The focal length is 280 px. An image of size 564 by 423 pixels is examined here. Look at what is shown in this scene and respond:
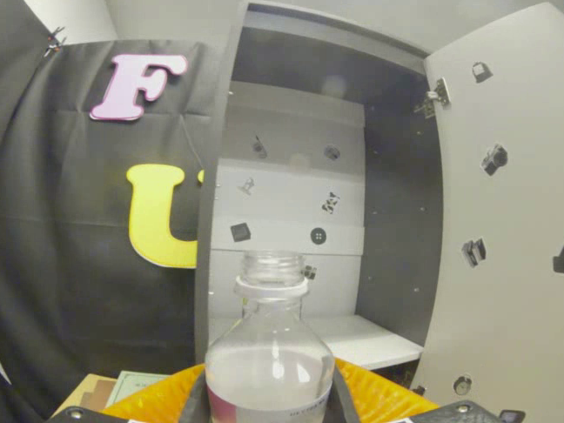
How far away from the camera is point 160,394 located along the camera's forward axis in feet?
0.288

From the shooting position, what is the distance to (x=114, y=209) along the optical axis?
0.689 m

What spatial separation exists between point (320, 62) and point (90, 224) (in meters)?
0.749

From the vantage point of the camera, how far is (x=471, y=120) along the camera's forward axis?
35.0 centimetres

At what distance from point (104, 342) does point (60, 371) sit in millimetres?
238

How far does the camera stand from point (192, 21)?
3.087 ft

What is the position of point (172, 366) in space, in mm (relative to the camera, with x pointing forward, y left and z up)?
(677, 331, -538)

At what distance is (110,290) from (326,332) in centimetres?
59.5

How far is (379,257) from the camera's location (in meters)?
0.602

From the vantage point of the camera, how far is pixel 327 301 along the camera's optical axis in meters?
0.643

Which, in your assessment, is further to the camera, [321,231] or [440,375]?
[321,231]

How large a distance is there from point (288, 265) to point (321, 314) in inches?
23.41

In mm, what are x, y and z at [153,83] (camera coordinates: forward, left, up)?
(794, 435, 513)

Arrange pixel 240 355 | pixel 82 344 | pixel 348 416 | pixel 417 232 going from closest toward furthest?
pixel 348 416 < pixel 240 355 < pixel 417 232 < pixel 82 344

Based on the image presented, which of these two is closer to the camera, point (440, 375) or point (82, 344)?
point (440, 375)

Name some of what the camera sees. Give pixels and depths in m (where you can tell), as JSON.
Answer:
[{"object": "white shelf", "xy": [362, 339], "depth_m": 0.472}, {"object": "cabinet door", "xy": [541, 222]}, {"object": "clear bottle", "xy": [268, 392]}]

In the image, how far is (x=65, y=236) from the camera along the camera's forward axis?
0.619 m

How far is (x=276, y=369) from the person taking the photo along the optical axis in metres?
0.094
